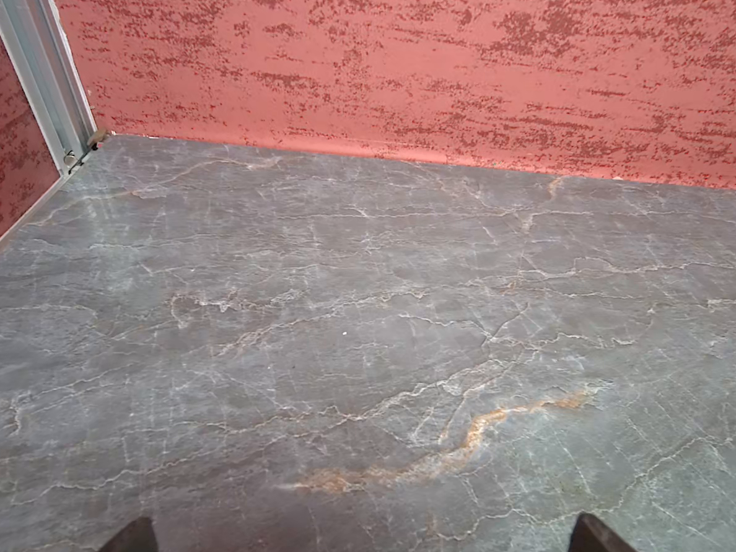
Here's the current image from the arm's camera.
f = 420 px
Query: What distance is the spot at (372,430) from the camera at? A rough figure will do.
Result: Roughly 209 millimeters
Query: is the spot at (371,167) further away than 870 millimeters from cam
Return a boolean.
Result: False
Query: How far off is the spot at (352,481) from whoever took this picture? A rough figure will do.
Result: Roughly 189 millimeters
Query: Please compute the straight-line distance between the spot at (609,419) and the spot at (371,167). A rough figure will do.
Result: Roughly 275 millimeters
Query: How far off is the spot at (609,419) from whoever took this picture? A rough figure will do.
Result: Roughly 226 millimeters
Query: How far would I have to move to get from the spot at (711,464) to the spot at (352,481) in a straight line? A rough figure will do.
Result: Roughly 185 millimeters
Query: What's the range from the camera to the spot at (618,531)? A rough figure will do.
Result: Roughly 184 millimeters
